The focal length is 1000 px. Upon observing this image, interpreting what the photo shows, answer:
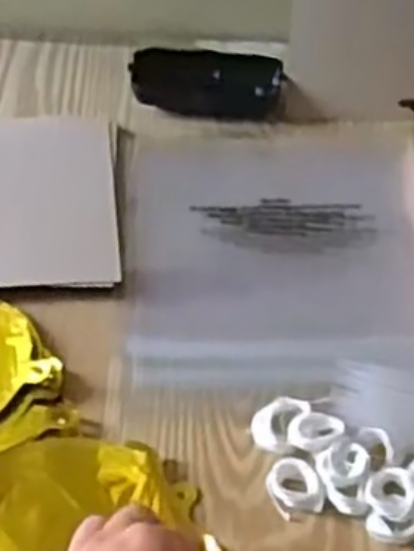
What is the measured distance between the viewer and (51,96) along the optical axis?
77.3 cm

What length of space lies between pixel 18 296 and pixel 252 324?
14.5 cm

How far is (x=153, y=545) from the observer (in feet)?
1.372

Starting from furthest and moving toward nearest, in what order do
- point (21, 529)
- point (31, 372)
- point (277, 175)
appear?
1. point (277, 175)
2. point (31, 372)
3. point (21, 529)

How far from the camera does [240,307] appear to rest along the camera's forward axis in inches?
24.24

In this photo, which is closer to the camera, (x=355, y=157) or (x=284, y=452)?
(x=284, y=452)

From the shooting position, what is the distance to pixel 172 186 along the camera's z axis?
2.274 feet

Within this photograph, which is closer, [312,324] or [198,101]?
[312,324]

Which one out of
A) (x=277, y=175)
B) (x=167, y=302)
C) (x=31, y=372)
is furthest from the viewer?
(x=277, y=175)

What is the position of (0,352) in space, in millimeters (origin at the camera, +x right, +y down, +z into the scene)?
(-118, 44, 575)

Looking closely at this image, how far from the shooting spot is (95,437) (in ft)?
1.785

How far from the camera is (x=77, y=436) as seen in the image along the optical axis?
0.543m

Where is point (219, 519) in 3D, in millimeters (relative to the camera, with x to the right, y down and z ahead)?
(6, 126, 506)

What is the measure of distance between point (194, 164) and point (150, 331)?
0.540 ft

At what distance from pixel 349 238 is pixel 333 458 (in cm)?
19.4

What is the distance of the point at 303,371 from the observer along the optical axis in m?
0.578

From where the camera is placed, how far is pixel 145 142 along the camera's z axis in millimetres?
728

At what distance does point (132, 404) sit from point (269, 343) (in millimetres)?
93

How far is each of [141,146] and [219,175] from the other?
0.197 feet

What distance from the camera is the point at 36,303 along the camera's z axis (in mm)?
617

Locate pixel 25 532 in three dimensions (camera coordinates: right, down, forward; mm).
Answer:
(-91, 129, 494)

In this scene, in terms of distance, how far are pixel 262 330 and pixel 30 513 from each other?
0.183 metres

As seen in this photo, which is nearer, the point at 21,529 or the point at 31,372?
the point at 21,529
